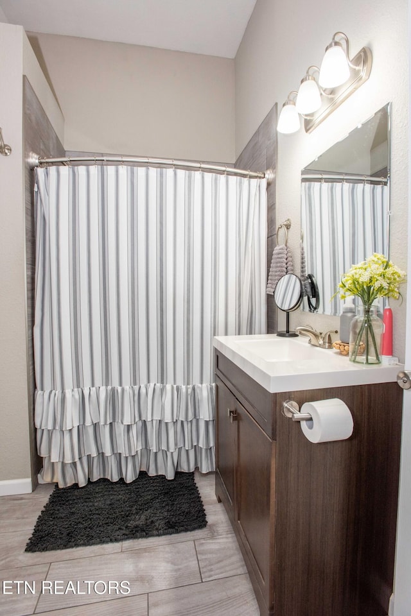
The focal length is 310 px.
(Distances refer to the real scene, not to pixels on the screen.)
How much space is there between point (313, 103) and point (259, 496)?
1.60 metres

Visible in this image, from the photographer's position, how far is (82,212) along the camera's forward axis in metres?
1.77

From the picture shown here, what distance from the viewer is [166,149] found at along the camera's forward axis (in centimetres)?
264

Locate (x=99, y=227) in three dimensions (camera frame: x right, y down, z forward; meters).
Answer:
(-0.60, -0.46, 1.79)

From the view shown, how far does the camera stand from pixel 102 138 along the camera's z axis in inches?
100

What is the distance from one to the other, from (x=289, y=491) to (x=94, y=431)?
49.9 inches

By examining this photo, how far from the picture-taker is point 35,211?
1778 mm

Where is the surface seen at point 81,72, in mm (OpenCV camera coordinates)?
(-983, -1862, 2488)

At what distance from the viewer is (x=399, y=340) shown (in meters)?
1.05

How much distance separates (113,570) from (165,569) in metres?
0.21

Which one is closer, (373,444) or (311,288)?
(373,444)

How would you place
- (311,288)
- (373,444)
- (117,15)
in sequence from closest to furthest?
(373,444), (311,288), (117,15)

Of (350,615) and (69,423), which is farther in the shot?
(69,423)

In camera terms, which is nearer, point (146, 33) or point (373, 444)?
point (373, 444)

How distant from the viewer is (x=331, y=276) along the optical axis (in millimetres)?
1430

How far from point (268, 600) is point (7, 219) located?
6.68 ft

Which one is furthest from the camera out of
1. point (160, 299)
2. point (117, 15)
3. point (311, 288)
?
point (117, 15)

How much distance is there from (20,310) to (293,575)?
173 cm

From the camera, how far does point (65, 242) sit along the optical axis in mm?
1759

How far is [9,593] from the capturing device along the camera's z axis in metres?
1.20

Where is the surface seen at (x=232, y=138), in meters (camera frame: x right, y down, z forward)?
(0.23, -1.49, 2.76)

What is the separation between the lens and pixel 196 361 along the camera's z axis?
1896 mm

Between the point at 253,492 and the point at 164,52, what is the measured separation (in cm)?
317
